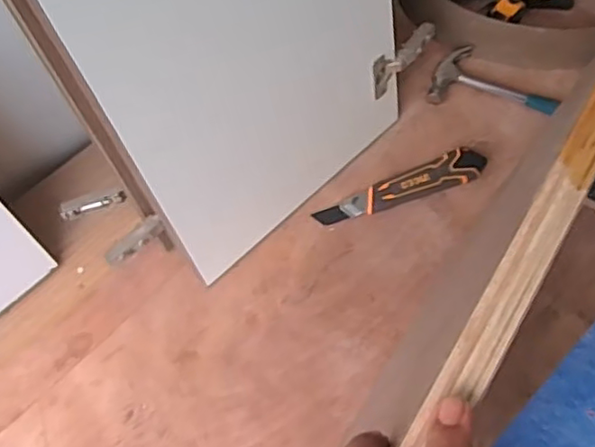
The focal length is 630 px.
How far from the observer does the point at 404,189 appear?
0.796 meters

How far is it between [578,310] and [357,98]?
0.367 meters

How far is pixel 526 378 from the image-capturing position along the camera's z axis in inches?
27.70

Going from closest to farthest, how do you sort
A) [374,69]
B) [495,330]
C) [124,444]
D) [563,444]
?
[495,330] → [124,444] → [374,69] → [563,444]

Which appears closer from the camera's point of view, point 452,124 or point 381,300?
point 381,300

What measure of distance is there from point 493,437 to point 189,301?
14.81 inches

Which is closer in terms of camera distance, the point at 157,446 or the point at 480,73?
the point at 157,446

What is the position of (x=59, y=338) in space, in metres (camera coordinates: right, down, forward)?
(-0.275, 0.133, 0.733)

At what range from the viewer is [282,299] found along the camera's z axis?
2.494 ft

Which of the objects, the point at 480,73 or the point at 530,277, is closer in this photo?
the point at 530,277

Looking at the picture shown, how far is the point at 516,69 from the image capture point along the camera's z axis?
0.880 meters

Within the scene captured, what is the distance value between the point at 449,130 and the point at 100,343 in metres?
0.523

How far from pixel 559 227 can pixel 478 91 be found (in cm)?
61.8

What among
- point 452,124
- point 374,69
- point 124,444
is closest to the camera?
point 124,444

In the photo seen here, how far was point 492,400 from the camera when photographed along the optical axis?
0.696 m

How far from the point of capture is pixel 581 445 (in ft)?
4.167

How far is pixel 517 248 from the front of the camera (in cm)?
29.4

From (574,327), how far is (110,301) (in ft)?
1.805

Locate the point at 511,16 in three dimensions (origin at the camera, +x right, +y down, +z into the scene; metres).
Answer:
(0.289, -0.280, 0.855)

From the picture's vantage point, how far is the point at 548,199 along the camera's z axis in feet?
0.996

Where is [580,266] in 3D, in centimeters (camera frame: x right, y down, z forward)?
(34.7, 5.3, 77.6)

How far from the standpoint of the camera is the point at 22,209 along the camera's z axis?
0.790 metres

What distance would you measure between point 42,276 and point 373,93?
0.455 m
